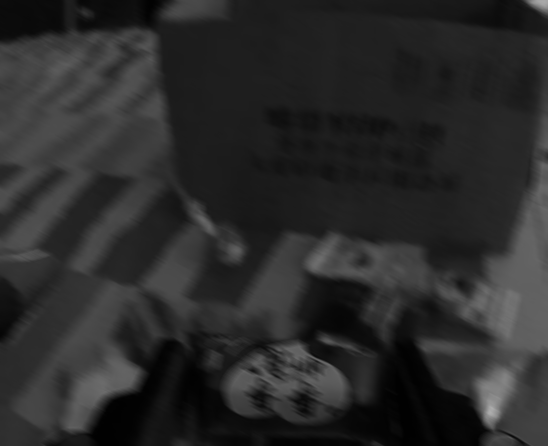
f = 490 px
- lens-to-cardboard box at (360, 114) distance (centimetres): 26.7
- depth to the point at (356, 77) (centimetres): 25.4
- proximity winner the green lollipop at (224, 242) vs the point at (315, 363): point at (315, 363)
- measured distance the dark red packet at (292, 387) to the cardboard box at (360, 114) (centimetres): 19.5
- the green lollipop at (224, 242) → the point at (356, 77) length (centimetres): 12.7
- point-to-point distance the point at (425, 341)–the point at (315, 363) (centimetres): 17.4
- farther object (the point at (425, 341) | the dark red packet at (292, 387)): point at (425, 341)
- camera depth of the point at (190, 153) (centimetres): 31.6
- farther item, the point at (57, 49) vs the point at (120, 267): point at (57, 49)
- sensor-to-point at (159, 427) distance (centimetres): 8.6
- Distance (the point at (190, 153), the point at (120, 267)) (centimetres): 9.0
